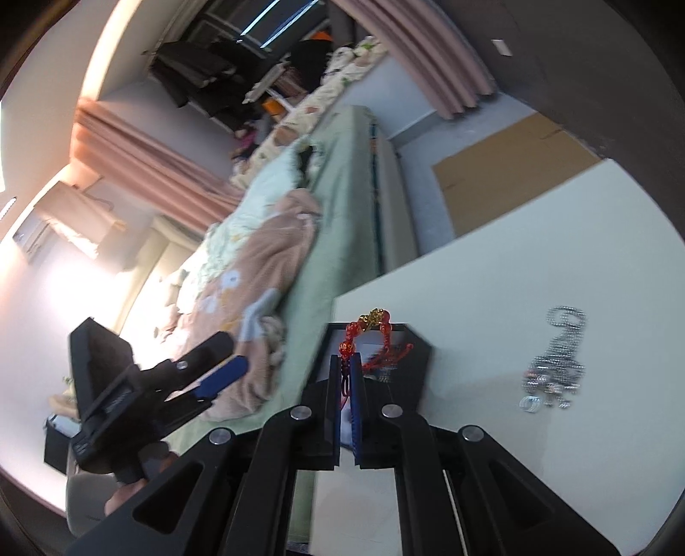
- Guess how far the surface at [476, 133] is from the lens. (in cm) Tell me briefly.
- The estimated depth of the surface at [476, 133] from the camera is 106.1 centimeters.
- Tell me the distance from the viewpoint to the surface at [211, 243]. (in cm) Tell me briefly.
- Looking through the camera, the surface at [211, 243] is about 129.2 centimeters away.
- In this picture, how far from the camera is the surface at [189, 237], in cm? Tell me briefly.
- Relative to the camera, the surface at [189, 237] sits at a depth of 225.6 centimeters.
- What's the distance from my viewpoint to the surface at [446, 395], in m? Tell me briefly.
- Seen from the camera, the surface at [446, 395] lies at a depth of 0.215 meters.
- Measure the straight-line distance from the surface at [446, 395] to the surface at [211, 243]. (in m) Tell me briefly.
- distance from the surface at [446, 395] to the surface at [211, 243] is roughly 1.395 meters
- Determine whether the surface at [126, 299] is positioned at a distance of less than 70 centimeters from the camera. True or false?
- false
